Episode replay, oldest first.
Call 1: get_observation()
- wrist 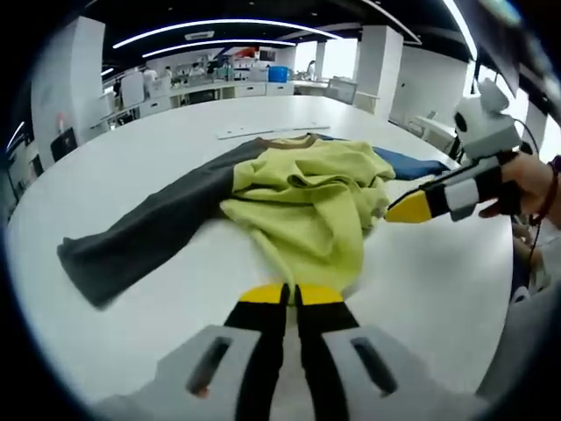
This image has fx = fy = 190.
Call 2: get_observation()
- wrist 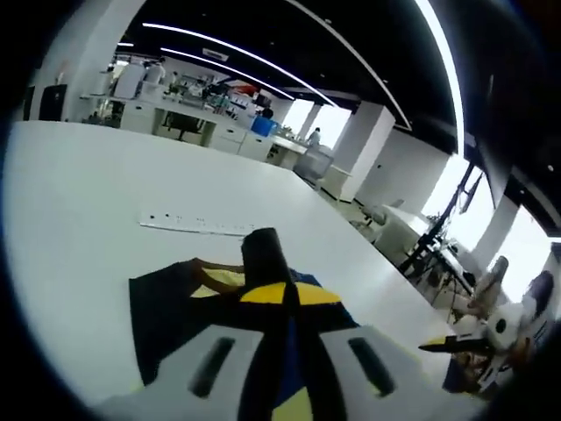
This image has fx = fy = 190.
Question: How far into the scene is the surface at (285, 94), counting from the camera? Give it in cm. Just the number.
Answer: 558.6

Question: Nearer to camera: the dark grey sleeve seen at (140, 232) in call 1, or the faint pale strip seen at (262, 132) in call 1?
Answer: dark grey sleeve

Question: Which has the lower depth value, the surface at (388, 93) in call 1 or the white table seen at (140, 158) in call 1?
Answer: white table seen at (140, 158) in call 1

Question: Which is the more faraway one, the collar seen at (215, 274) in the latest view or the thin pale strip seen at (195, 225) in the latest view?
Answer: thin pale strip

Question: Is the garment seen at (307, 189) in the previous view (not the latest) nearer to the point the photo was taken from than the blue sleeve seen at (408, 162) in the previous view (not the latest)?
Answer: Yes.

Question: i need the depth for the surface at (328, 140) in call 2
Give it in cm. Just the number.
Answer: 532.3

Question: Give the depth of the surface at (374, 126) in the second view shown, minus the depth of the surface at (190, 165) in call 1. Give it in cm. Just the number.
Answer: 330.4

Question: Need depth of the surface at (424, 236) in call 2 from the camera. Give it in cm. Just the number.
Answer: 67.2

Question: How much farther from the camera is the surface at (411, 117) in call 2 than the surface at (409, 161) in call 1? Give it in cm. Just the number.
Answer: 296.6

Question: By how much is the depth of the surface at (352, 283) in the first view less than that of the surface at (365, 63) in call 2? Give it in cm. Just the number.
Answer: 194.4

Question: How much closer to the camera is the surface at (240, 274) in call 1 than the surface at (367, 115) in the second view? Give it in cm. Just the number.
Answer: 354.7

